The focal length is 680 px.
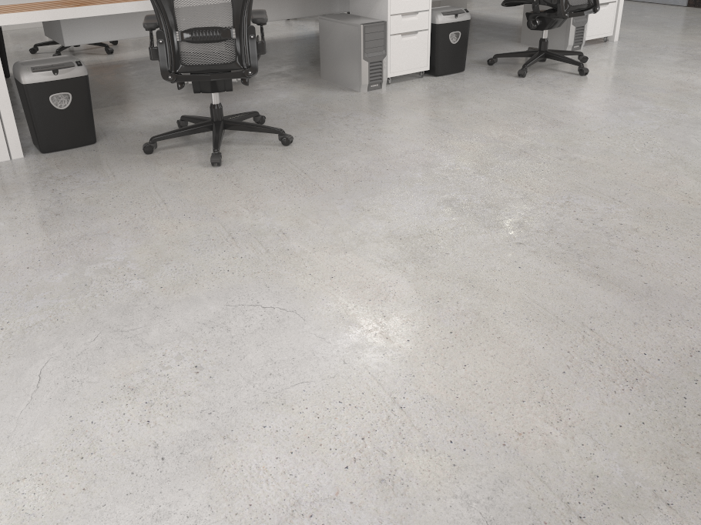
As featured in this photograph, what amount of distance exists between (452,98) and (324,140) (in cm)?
117

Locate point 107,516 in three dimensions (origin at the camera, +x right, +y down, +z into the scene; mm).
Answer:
(-527, 550, 1501)

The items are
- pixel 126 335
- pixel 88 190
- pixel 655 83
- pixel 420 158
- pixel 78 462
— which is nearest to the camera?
pixel 78 462

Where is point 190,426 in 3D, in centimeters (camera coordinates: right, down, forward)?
(-40, 42, 175)

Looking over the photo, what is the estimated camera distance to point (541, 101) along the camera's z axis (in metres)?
4.37

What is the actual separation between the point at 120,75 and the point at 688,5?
21.1 feet

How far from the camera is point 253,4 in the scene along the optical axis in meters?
4.91

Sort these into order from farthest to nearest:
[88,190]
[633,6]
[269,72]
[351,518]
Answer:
1. [633,6]
2. [269,72]
3. [88,190]
4. [351,518]

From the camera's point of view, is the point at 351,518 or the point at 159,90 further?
the point at 159,90

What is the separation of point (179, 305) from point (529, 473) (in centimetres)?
123

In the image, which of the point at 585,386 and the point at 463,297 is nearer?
the point at 585,386

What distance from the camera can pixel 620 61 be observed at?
5363 mm

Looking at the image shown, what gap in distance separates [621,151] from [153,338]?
257 cm

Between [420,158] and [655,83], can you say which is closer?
[420,158]

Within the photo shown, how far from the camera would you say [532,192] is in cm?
304

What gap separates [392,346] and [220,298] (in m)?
0.63

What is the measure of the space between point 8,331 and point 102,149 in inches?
69.7

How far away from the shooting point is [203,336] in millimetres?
2095

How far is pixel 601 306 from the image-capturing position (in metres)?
2.21

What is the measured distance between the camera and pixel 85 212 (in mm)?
2940

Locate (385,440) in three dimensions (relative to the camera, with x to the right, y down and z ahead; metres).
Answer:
(0.09, 0.43, 1.69)

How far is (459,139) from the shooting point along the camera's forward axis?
12.2ft

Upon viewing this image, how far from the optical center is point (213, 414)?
70.2 inches
